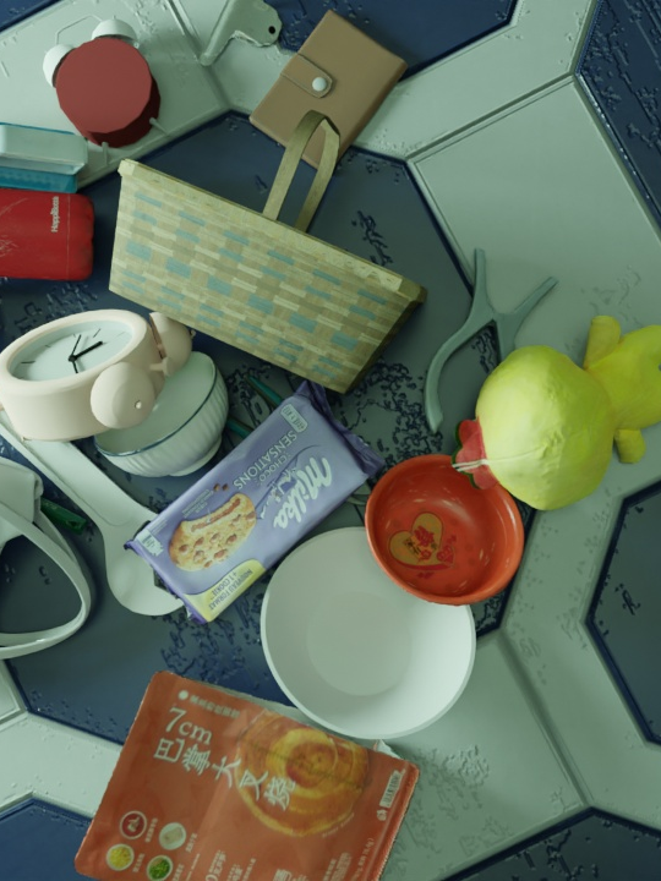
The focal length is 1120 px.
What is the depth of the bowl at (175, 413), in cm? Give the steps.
Opposite edges: (111, 463), (218, 369)
Actual span ≈ 11.7 cm
Span in pixels = sqrt((218 - 111)^2 + (463 - 369)^2) = 142 px
Distance = focal length * actual span / span in pixels = 1120 * 11.7 / 142 = 92.3 cm
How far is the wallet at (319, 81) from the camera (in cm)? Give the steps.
Opposite edges: (366, 33), (283, 146)
Actual span ≈ 12.1 cm
Span in pixels = sqrt((366 - 283)^2 + (146 - 33)^2) = 140 px
Distance = focal length * actual span / span in pixels = 1120 * 12.1 / 140 = 96.8 cm
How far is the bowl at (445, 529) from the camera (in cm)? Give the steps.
Opposite edges: (365, 529), (523, 529)
Actual span ≈ 12.8 cm
Span in pixels = 523 - 365 = 158 px
Distance = focal length * actual span / span in pixels = 1120 * 12.8 / 158 = 90.7 cm
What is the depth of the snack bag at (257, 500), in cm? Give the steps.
Opposite edges: (166, 588), (344, 426)
Actual span ≈ 19.6 cm
Span in pixels = sqrt((344 - 166)^2 + (588 - 426)^2) = 241 px
Distance = focal length * actual span / span in pixels = 1120 * 19.6 / 241 = 91.1 cm
